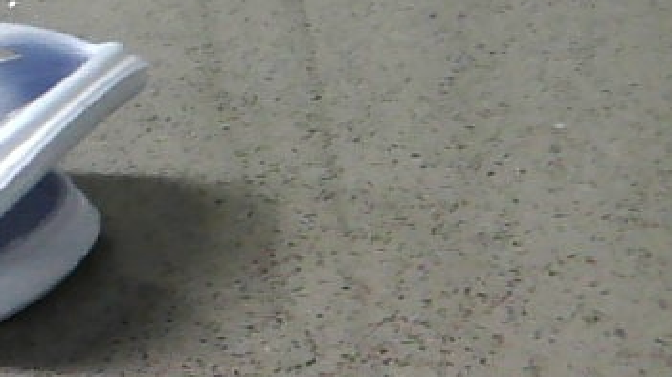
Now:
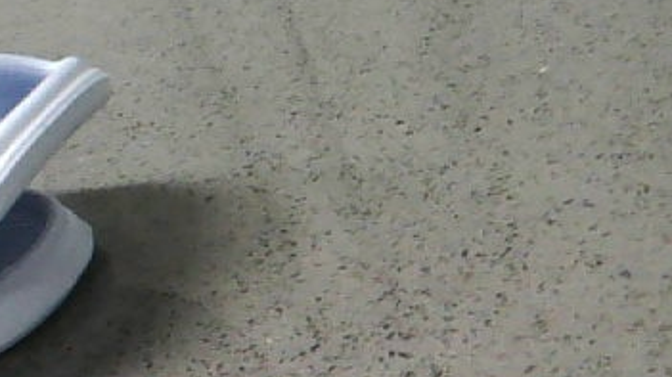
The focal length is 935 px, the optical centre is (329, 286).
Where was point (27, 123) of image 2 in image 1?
[68, 101]
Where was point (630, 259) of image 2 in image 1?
[626, 319]
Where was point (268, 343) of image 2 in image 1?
[266, 351]
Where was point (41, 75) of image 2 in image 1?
[82, 56]
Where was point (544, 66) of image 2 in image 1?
[561, 122]
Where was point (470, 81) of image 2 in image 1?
[488, 126]
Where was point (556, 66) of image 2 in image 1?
[571, 123]
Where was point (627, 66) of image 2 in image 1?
[639, 134]
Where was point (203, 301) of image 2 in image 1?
[204, 301]
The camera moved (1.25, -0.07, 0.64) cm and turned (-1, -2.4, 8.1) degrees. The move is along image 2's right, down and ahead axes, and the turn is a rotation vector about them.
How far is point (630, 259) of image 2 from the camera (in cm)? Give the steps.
Match in image 1: (626, 319)
Lens distortion: small
With the camera's turn undone = (626, 319) rotated by (1, 2.4, -8.1) degrees = (670, 258)
Shift in x = 670 - 630 = 40 px
Pixels from centre = 670 - 329 = 341 px
Depth = (focal length * move right - pixels from centre * move ahead) / shift = (935 * 1.25 - 341 * 0.64) / 40 = (1168.75 - 218.24) / 40 = 950.51 / 40 = 23.8 cm
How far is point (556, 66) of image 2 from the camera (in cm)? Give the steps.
Match in image 1: (571, 123)
Lens distortion: small
With the camera's turn undone = (571, 123) rotated by (1, 2.4, -8.1) degrees = (587, 68)
Shift in x = 587 - 556 = 31 px
Pixels from centre = 587 - 329 = 258 px
Depth = (focal length * move right - pixels from centre * move ahead) / shift = (935 * 1.25 - 258 * 0.64) / 31 = (1168.75 - 165.12) / 31 = 1003.63 / 31 = 32.4 cm
